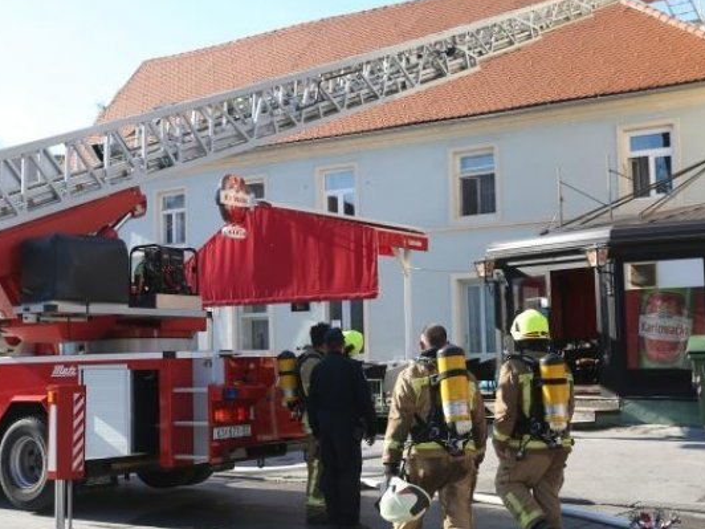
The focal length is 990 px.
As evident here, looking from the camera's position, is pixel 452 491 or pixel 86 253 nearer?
pixel 452 491

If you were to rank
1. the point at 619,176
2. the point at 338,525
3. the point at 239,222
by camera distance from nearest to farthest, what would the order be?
the point at 338,525 → the point at 239,222 → the point at 619,176

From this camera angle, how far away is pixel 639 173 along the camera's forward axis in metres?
19.9

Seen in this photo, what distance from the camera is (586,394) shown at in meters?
15.6

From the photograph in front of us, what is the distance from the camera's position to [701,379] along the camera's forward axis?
13201mm

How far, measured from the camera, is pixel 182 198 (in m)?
25.8

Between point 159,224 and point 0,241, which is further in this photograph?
point 159,224

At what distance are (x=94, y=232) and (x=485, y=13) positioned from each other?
674 inches

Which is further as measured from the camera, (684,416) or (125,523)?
(684,416)

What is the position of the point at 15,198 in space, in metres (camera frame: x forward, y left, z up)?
(9.11, 3.13, 0.62)

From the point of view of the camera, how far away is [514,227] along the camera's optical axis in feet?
67.9

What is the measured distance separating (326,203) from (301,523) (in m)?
15.5

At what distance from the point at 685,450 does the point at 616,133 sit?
9.02 meters

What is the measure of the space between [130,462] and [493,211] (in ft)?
45.8

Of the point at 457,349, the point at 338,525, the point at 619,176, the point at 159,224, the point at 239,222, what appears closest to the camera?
the point at 457,349

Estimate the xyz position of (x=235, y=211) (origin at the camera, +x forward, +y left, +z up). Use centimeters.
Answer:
(1350, 160, 72)

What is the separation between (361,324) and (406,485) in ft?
55.8

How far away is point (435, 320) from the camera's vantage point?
21694mm

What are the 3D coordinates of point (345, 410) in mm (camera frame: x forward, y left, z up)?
(7777, 58, -1143)

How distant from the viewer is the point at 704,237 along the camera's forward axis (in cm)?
1476

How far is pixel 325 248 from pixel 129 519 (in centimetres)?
777

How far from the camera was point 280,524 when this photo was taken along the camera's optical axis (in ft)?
27.7

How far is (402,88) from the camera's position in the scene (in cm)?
1406
